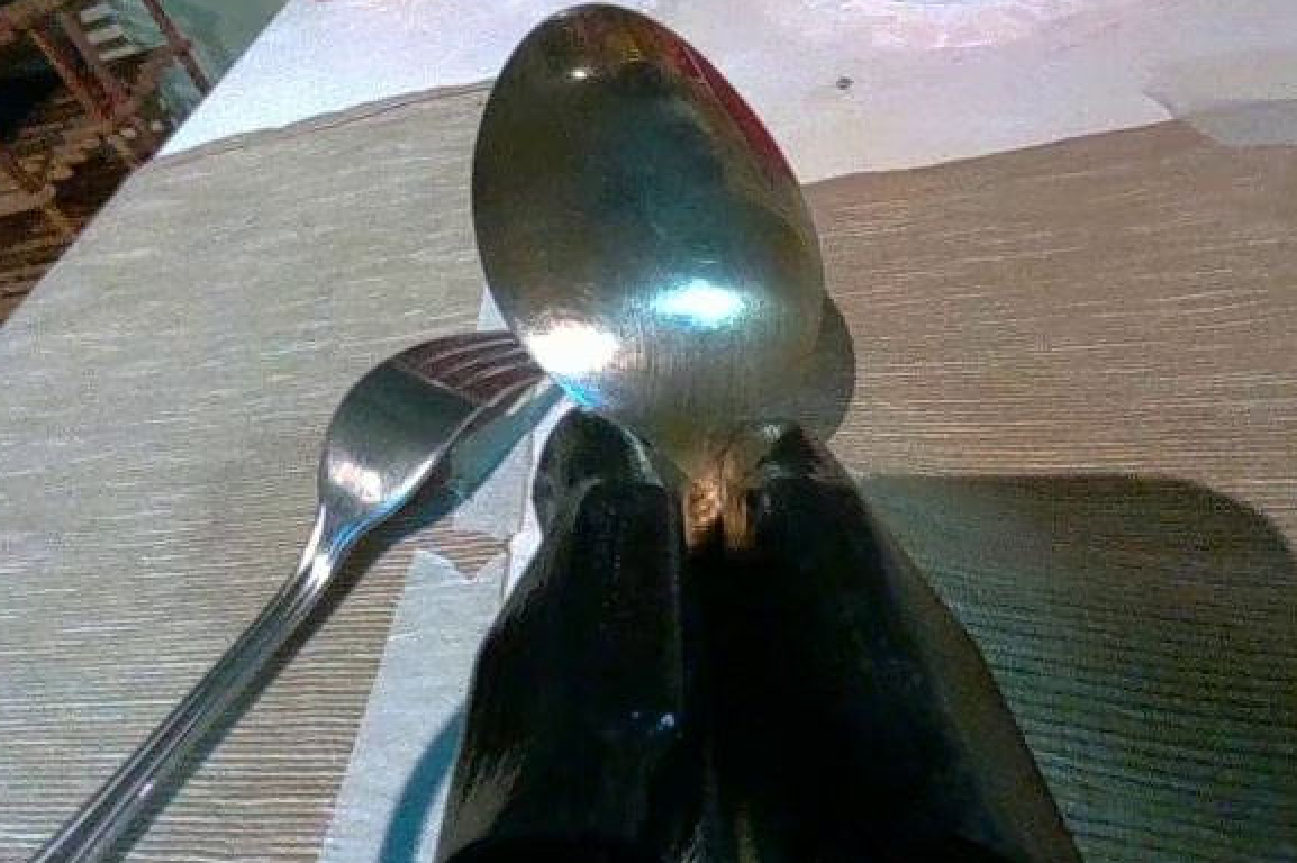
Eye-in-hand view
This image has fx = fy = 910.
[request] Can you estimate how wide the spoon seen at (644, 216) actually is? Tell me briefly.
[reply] Just about 52 millimeters.
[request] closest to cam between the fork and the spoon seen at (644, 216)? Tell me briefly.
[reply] The spoon is closest.
